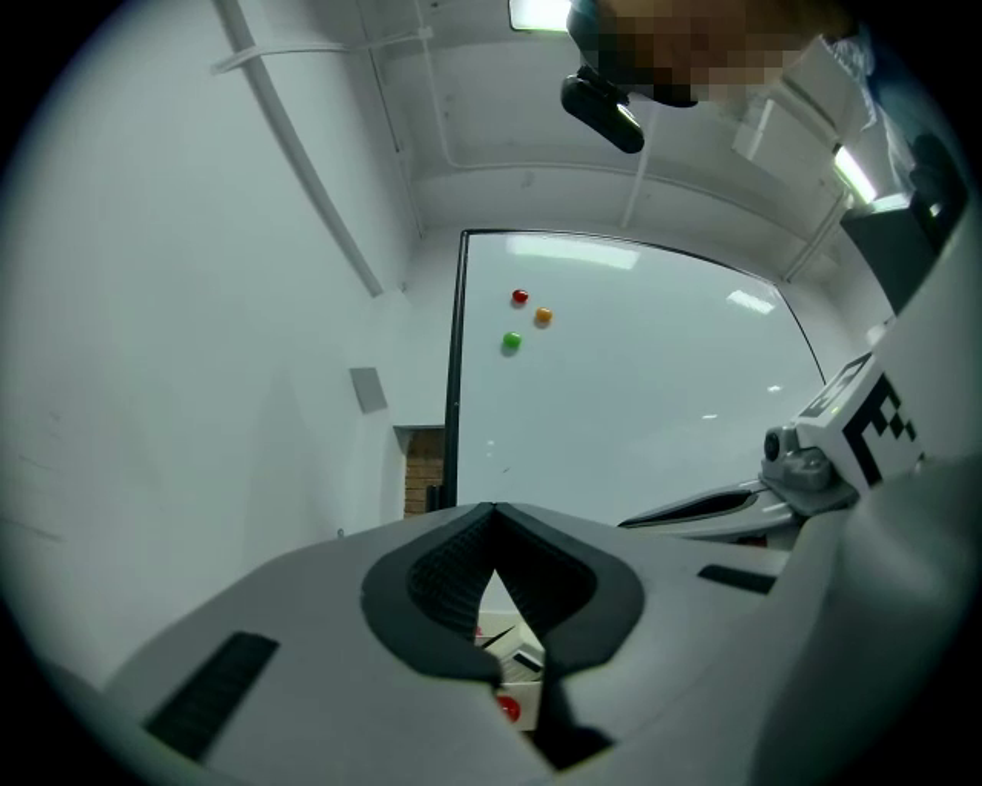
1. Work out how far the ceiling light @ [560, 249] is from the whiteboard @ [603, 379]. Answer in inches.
Straight line: 12.8 inches.
